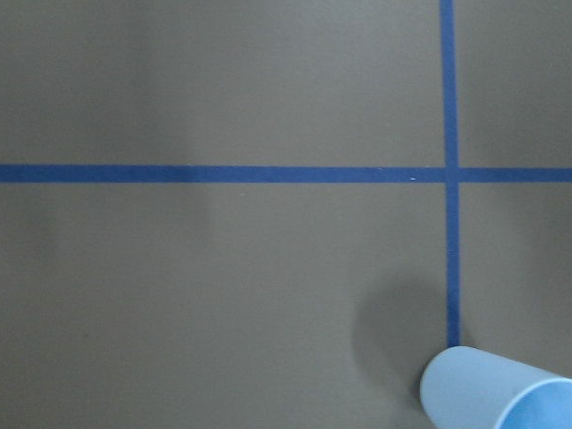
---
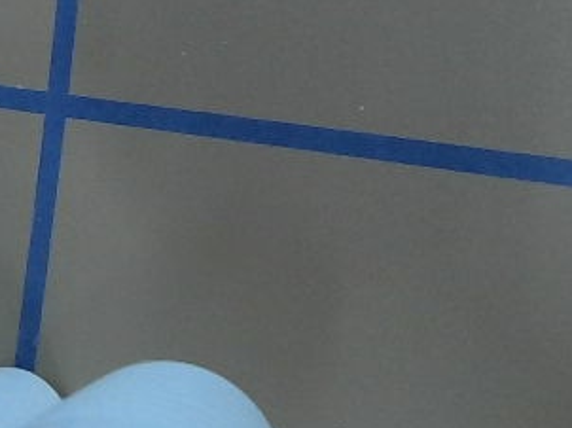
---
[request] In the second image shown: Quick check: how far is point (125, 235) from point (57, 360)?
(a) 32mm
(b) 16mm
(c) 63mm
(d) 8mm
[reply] c
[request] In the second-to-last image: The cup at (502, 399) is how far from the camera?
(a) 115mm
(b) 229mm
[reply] b
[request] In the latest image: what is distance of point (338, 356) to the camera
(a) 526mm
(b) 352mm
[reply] b
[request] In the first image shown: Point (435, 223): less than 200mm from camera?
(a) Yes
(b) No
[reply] b
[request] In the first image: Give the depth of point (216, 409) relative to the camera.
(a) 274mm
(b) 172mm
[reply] a
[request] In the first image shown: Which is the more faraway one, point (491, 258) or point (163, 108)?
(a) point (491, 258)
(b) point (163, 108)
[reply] a
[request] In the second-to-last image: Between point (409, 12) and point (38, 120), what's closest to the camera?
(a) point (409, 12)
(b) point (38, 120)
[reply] b
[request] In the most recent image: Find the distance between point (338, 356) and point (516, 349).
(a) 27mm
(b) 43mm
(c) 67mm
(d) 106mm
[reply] c
